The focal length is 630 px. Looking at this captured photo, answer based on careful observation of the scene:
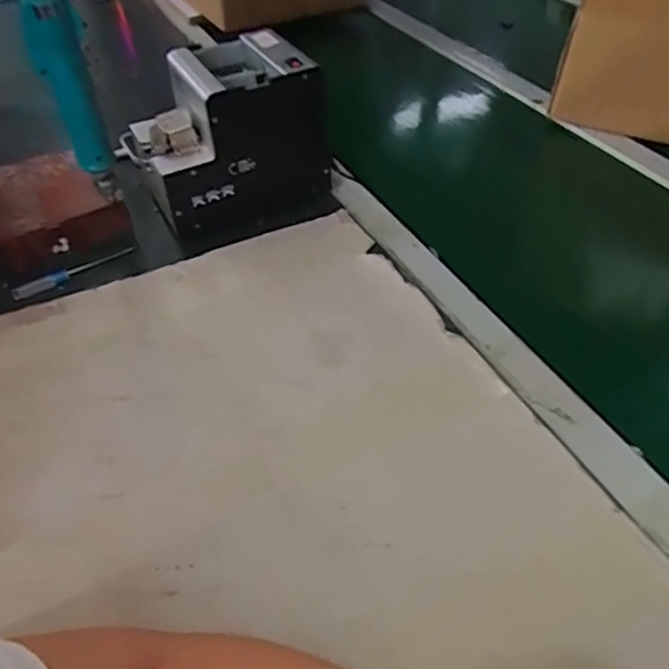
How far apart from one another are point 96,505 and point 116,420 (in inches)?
2.99

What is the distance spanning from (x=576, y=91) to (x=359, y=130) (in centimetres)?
64.5

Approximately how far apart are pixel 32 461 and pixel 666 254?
0.795m

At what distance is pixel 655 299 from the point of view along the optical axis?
2.865 ft

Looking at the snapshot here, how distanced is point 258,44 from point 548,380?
0.444 meters

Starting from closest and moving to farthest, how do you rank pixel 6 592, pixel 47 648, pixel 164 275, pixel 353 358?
pixel 47 648, pixel 6 592, pixel 353 358, pixel 164 275

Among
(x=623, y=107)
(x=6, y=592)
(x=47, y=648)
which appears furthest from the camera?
(x=623, y=107)

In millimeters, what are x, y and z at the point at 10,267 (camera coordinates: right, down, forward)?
(-340, -70, 662)

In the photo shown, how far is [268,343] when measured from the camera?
542 mm

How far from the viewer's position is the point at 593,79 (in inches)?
29.74

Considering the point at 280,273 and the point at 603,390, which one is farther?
the point at 603,390

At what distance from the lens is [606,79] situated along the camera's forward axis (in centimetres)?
74.8

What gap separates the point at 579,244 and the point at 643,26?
290 mm

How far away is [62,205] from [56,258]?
0.081 meters

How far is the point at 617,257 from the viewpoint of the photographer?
873 millimetres

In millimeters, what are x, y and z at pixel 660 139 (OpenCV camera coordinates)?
(398, -239, 772)

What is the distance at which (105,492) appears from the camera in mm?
450

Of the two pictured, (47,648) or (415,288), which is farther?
(415,288)

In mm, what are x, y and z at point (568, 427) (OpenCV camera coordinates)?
(179, 71, 482)

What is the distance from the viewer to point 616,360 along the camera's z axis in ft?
3.020

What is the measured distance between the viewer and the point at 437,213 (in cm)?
188.9

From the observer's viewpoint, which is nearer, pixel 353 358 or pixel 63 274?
pixel 353 358

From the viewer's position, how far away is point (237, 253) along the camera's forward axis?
64.8 cm
